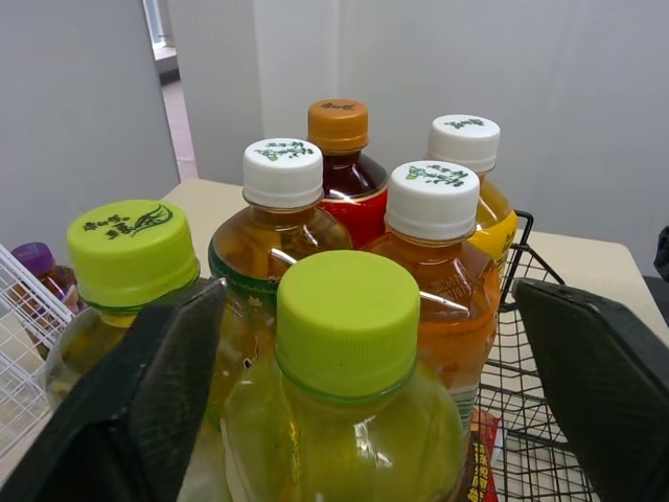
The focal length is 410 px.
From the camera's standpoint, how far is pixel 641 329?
0.07m

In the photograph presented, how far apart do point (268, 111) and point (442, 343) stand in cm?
76.8

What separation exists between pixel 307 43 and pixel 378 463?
2.882ft

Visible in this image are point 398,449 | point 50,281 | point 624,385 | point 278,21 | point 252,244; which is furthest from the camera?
point 278,21

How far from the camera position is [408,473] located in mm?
86

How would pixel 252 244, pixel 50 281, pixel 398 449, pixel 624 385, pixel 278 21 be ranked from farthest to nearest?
pixel 278 21 → pixel 50 281 → pixel 252 244 → pixel 398 449 → pixel 624 385

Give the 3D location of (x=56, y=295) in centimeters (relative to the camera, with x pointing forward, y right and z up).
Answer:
(34.0, -23.3, -3.6)

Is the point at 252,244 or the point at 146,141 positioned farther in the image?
the point at 146,141

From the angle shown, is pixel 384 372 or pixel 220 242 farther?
pixel 220 242

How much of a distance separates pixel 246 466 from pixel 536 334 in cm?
7.4

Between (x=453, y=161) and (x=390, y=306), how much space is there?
0.388 feet

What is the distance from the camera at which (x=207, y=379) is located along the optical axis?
0.270 feet

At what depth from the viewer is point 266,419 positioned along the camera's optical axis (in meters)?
0.10

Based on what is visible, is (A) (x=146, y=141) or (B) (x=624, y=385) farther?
(A) (x=146, y=141)

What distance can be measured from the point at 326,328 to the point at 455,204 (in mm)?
80

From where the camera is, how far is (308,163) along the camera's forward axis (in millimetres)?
146

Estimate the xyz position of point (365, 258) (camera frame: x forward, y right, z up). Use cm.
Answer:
(9.6, 0.7, -0.2)

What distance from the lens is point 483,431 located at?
0.35m

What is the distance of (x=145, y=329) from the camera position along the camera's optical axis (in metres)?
0.07

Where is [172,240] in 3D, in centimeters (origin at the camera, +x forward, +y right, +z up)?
(11.4, -4.5, 0.3)

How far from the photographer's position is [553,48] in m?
0.78

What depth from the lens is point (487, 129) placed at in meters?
0.18

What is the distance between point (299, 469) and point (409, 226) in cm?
8.7
